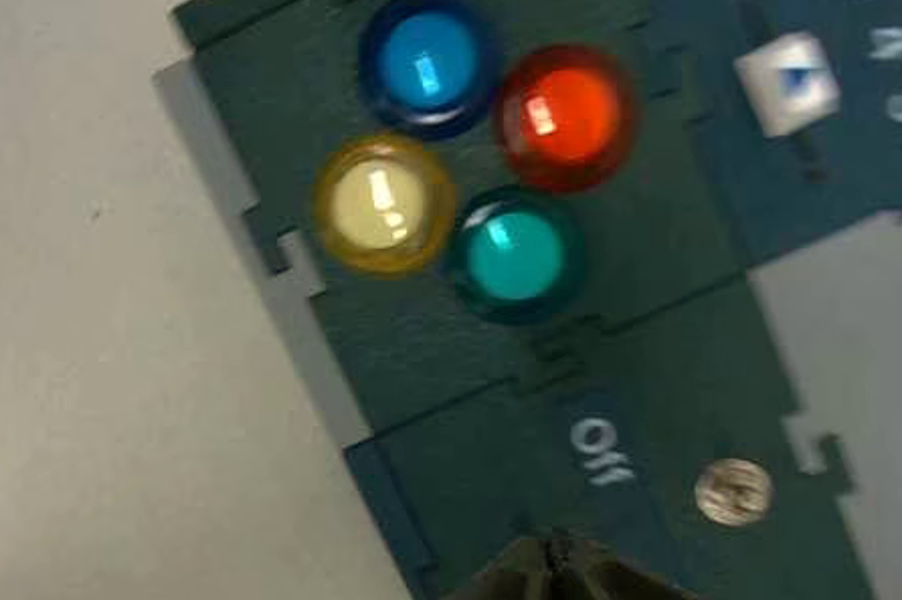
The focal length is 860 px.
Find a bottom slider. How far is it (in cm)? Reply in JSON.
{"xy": [785, 85], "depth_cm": 18.2}
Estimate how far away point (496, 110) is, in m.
0.20
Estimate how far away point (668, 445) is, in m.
0.21
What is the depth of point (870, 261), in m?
0.20
